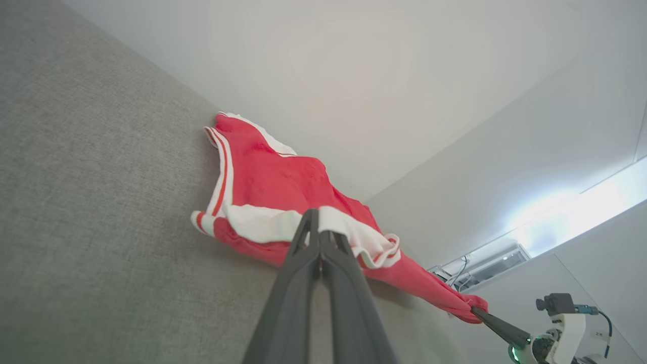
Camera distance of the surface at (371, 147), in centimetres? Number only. 70.6
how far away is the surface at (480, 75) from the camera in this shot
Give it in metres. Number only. 0.620
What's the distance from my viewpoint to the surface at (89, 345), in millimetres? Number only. 114
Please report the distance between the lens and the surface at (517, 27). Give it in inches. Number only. 21.8
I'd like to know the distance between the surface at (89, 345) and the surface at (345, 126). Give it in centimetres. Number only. 60.3
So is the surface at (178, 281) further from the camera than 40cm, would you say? No.
